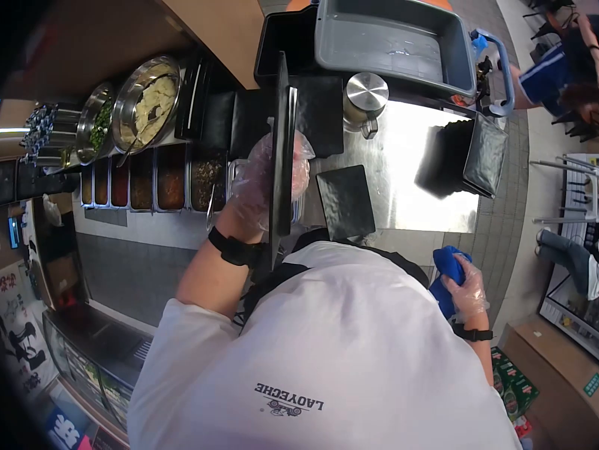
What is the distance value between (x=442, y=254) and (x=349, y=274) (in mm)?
278

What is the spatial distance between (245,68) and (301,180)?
2.091ft

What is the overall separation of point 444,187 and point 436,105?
1.250 ft

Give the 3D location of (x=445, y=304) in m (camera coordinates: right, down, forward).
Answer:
(0.330, 0.187, 0.430)

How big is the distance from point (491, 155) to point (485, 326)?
442 mm

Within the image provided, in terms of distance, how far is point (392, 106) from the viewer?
135.6 centimetres

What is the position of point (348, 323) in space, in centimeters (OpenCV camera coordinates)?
(5.4, 11.5, 24.7)

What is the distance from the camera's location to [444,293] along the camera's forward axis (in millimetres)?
432

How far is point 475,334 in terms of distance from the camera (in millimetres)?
334

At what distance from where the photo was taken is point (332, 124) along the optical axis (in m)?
0.471

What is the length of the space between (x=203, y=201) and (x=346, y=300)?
2.037ft

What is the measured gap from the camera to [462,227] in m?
0.625

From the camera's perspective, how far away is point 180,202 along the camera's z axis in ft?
2.581

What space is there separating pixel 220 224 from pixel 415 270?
14.04 inches

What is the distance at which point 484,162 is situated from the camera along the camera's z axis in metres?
0.442

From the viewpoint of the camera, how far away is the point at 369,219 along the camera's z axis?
2.071 feet

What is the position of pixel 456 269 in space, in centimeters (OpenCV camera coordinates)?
(34.7, 10.2, 42.3)

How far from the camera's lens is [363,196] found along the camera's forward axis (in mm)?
621
